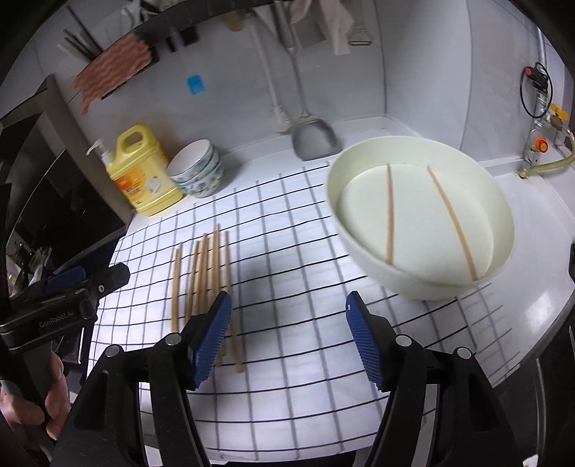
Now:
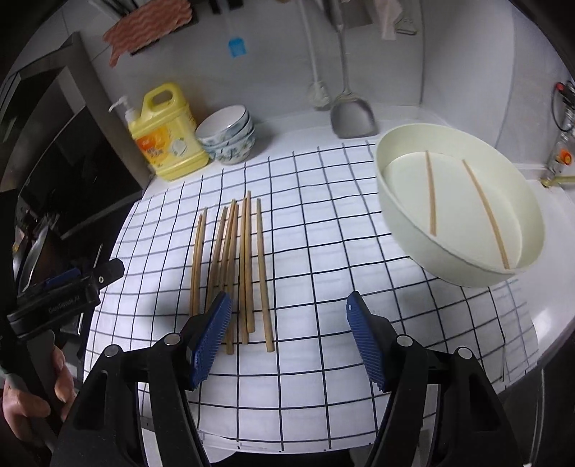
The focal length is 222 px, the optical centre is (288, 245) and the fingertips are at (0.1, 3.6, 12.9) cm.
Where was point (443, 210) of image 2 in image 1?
[402, 227]
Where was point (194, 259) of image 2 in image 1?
[173, 291]
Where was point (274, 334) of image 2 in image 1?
[242, 356]
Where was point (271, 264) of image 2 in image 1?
[238, 293]
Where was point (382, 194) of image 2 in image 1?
[333, 220]
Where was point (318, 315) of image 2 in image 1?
[281, 338]
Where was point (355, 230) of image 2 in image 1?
[315, 255]
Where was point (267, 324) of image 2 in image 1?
[235, 348]
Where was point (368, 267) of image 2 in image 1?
[327, 290]
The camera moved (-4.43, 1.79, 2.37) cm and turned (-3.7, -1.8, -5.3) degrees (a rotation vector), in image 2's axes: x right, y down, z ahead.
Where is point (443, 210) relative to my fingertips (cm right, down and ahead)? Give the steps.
Same point in image 1: (402, 227)
Lens distortion: too large to triangulate
Depth by eye ≈ 25.2 cm
Right of the camera ≈ 21.7 cm
Down from the camera ≈ -4.8 cm
From the fingertips = (right, down, depth) - fingertips = (21.7, -4.8, 25.2) - (0.1, 3.6, 12.9) = (21.6, -8.4, 12.3) cm
Would the fingertips close on that exact spot? no
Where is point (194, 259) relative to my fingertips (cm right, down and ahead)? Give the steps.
Same point in image 1: (173, 291)
Lens distortion: too large to triangulate
Depth by eye ≈ 31.3 cm
Right of the camera ≈ -14.2 cm
Down from the camera ≈ 2.1 cm
From the fingertips = (right, down, depth) - fingertips = (-14.2, 2.1, 31.3) - (0.1, 3.6, 12.9) = (-14.3, -1.5, 18.4) cm
Would the fingertips close on that exact spot? no
